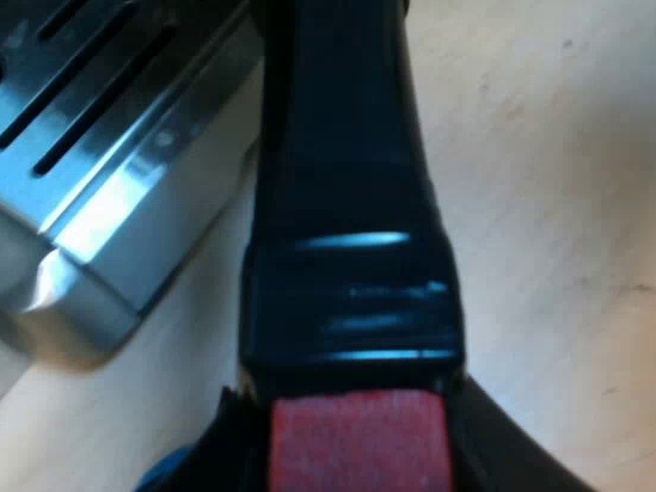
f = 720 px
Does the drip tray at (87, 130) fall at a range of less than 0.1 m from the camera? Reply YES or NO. NO
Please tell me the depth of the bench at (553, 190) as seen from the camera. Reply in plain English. The bench at (553, 190) is at a depth of 0.284 m.
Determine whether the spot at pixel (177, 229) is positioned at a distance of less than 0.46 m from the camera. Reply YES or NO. YES
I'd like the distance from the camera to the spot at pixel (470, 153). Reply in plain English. The picture puts the spot at pixel (470, 153) at a depth of 0.290 m.
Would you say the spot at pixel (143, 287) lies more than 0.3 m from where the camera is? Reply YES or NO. NO
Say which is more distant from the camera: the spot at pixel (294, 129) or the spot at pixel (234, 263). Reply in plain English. Depth comparison of the spot at pixel (294, 129) and the spot at pixel (234, 263): the farther is the spot at pixel (234, 263).
